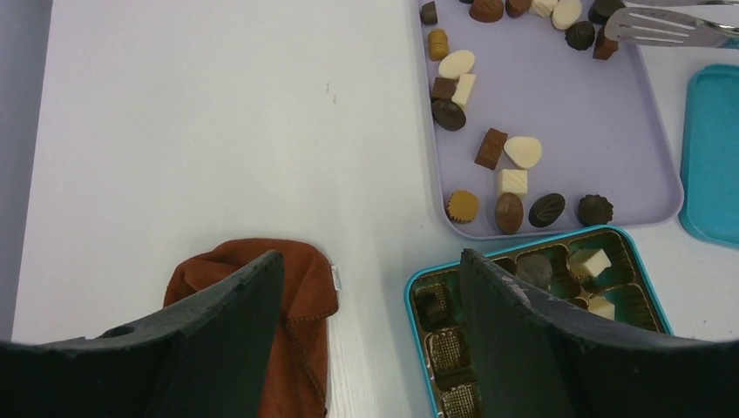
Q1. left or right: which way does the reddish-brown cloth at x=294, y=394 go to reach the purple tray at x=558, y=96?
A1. Right.

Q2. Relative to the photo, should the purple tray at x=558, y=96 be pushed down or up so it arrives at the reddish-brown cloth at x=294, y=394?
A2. Down.

